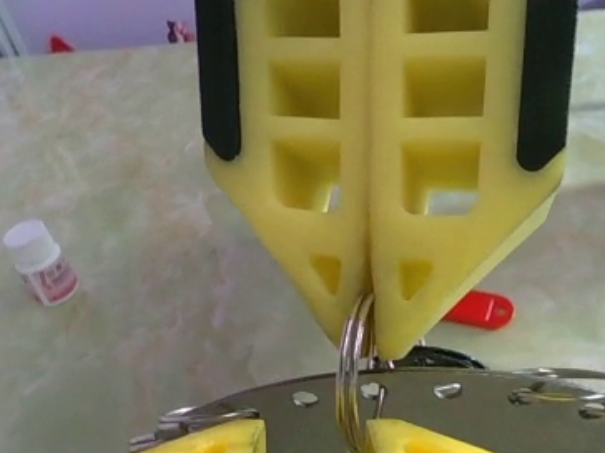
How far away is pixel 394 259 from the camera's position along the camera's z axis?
9.1cm

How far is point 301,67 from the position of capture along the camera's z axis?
0.294 ft

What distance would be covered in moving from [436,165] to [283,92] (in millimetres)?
24

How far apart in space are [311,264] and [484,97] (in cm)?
3.4

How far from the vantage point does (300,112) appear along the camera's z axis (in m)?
0.098

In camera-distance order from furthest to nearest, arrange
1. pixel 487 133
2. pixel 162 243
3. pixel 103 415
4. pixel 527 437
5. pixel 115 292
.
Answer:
1. pixel 162 243
2. pixel 115 292
3. pixel 103 415
4. pixel 527 437
5. pixel 487 133

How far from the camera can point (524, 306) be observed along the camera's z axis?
1.126ft

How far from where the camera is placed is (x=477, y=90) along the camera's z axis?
87 millimetres

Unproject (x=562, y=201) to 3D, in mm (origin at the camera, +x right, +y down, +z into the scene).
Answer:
(160, -16, 399)

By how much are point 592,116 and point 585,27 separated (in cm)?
15.2

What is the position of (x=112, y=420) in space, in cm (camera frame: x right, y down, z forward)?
(-9.8, 10.0, 33.8)

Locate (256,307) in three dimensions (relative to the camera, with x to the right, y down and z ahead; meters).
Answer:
(-0.026, 0.047, 0.381)

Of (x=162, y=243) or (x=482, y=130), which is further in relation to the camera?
(x=162, y=243)

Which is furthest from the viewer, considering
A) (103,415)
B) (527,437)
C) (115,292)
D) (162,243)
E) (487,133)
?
(162,243)

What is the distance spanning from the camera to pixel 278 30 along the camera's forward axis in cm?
9.2

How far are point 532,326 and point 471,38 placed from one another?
279 mm

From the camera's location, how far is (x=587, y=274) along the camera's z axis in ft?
1.150

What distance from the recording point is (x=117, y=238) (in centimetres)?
46.0

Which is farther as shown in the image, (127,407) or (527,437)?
(127,407)

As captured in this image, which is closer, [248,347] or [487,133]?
[487,133]

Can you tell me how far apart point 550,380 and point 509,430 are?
0.011 meters

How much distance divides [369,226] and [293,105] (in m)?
0.022

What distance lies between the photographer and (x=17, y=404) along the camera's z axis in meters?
0.360
